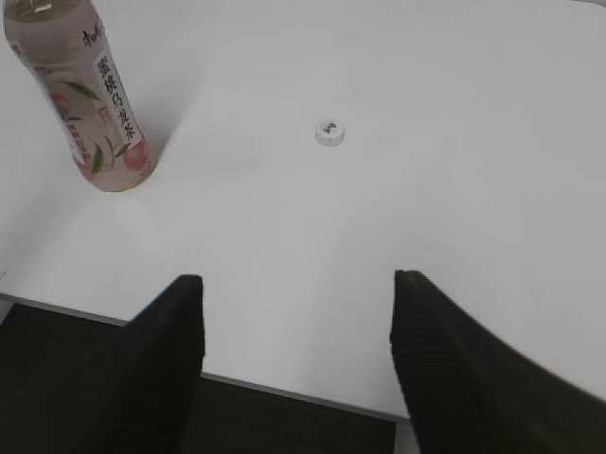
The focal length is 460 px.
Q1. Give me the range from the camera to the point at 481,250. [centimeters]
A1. 39.9cm

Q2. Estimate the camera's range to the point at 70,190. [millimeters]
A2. 434mm

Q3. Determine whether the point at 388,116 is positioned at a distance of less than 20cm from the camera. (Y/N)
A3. N

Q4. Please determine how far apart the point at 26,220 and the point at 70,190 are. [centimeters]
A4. 4.4cm

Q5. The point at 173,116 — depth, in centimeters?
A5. 49.2cm

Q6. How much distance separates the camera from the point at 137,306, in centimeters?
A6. 36.9cm

